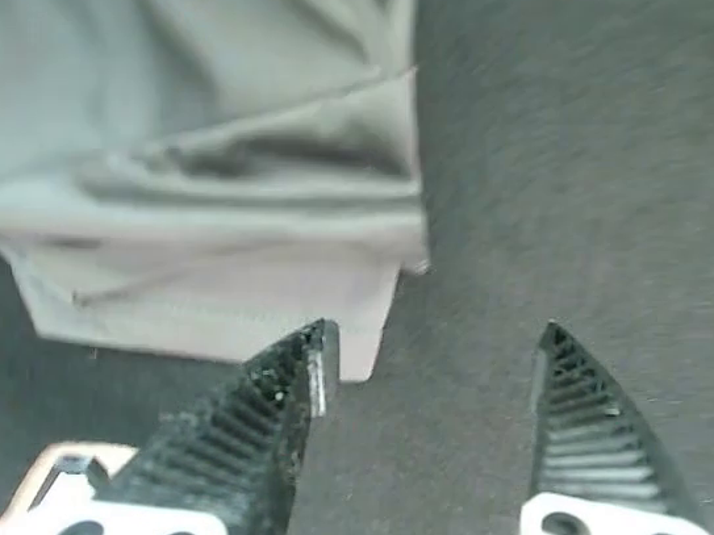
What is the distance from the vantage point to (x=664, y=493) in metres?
0.083

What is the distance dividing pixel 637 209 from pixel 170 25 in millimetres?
144

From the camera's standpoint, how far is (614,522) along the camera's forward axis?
7.7 centimetres

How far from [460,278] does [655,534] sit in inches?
4.64

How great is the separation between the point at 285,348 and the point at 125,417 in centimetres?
12.0

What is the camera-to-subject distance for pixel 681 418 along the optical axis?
210 millimetres

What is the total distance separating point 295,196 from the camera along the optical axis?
0.587 ft

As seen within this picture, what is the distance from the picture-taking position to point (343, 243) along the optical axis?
0.185 metres

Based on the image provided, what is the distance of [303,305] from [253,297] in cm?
1.6

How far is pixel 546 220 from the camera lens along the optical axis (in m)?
0.180

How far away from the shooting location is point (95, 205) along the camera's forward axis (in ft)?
0.583

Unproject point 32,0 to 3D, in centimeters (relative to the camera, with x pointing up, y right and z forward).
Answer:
(7.2, -8.8, 16.2)

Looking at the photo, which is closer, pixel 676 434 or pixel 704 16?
pixel 704 16

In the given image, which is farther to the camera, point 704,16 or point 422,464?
point 422,464

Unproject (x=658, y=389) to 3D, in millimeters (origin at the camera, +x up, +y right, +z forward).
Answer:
(-43, 105, 205)

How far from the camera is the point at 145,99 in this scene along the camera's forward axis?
0.169 meters

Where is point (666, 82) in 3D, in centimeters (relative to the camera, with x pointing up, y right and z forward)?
(5.2, 8.6, 16.2)

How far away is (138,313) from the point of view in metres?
0.198

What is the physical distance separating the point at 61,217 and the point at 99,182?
0.052ft

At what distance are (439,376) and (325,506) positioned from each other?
7.2 cm
